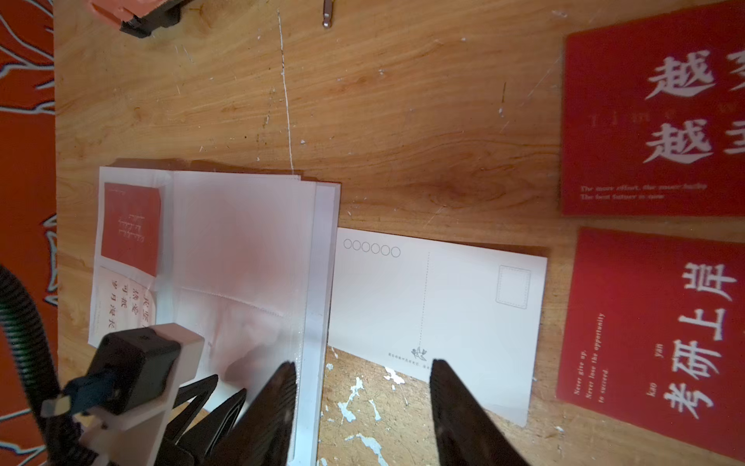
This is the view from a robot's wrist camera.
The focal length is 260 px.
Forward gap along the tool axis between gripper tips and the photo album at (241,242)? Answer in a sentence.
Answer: The remaining forward travel before the fingers are even with the photo album at (241,242) is 16.0 cm.
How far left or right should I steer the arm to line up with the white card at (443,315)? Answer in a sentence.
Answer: Lining my fingers up with the white card at (443,315) takes a sideways move of 5.2 cm to the right.
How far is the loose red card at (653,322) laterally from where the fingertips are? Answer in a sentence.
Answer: In the left-right direction, the loose red card at (653,322) is displaced from the claw by 14.5 cm to the right.
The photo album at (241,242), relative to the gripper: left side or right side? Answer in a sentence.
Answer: To reach the photo album at (241,242), the hand has to go left.
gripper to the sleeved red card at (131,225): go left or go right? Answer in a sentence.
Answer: Relative to the gripper, the sleeved red card at (131,225) is on the left.
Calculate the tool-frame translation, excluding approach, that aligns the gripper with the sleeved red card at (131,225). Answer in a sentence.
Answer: Aligning the claw with the sleeved red card at (131,225) in the gripper's own frame takes 29.3 cm to the left and 5.5 cm down.
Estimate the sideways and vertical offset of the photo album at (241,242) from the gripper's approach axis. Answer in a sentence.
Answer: In the gripper's own frame, pointing the fingers straight at the photo album at (241,242) calls for a shift of 12.3 cm to the left and 3.8 cm down.
